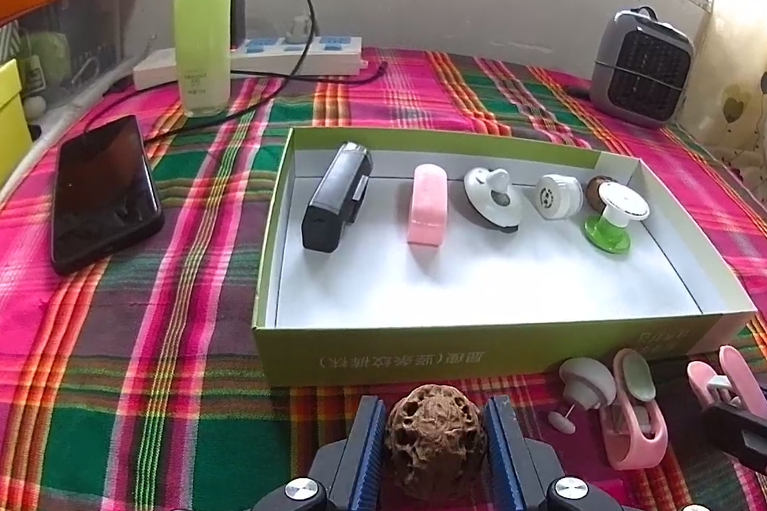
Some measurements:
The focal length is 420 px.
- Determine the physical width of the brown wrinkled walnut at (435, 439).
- 25 mm
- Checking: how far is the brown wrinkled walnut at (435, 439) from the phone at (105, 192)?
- 248 mm
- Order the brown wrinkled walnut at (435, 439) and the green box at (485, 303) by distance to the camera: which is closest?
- the brown wrinkled walnut
